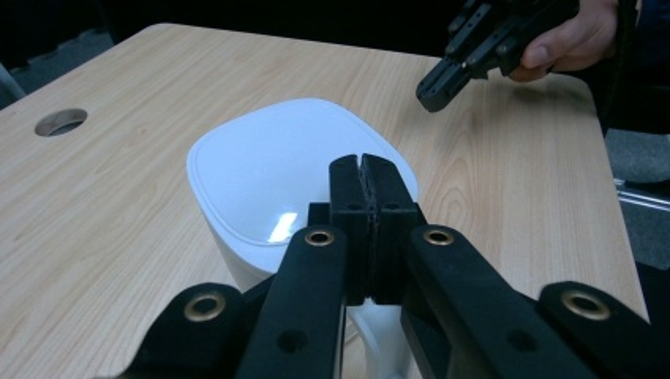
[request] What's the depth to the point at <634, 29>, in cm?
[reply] The depth is 27.1 cm.
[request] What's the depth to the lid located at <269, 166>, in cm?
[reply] The depth is 12.1 cm.
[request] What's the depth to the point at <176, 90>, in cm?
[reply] The depth is 39.2 cm.
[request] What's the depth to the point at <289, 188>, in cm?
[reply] The depth is 11.3 cm.
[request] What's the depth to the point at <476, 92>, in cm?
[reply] The depth is 36.8 cm.
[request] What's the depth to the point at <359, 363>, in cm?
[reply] The depth is 18.7 cm.
